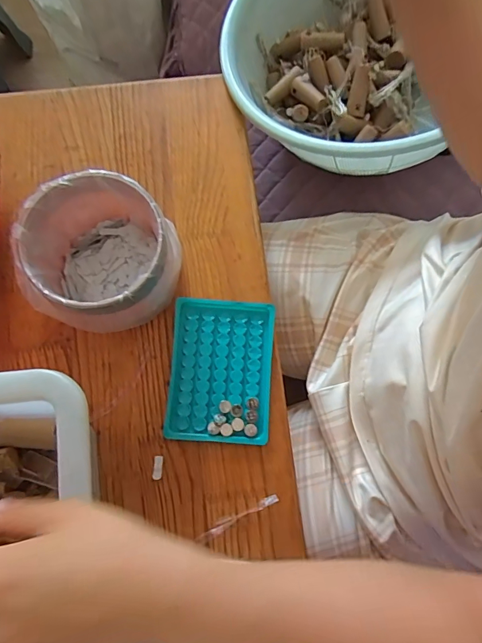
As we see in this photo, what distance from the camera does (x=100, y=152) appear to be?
44.7 centimetres

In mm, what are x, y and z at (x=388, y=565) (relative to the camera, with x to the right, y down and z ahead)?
(96, 160, 256)

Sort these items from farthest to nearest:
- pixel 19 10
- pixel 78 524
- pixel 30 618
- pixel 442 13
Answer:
1. pixel 19 10
2. pixel 442 13
3. pixel 78 524
4. pixel 30 618

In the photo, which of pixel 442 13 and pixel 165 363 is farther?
pixel 165 363

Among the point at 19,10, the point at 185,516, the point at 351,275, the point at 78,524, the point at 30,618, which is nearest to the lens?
the point at 30,618

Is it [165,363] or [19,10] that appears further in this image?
[19,10]

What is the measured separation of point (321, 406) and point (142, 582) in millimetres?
255

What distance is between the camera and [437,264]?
374mm

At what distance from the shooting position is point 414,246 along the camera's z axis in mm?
425

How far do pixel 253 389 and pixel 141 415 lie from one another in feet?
0.35

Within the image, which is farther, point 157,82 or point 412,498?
point 157,82

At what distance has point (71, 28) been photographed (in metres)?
0.74

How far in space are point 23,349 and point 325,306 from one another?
0.30 meters

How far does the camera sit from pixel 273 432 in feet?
1.23

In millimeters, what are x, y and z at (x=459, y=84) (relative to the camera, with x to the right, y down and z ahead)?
(164, -175, 318)

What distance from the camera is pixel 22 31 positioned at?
106.8 centimetres

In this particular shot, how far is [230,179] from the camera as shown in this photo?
0.44 metres

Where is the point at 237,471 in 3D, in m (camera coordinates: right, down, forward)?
(-0.003, 0.140, 0.367)

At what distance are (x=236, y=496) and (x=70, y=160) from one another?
38.0 cm

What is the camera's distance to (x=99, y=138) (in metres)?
0.45

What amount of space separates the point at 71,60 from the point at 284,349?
0.81m

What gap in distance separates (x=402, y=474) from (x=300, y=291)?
0.665ft

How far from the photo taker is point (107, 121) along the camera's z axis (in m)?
0.45
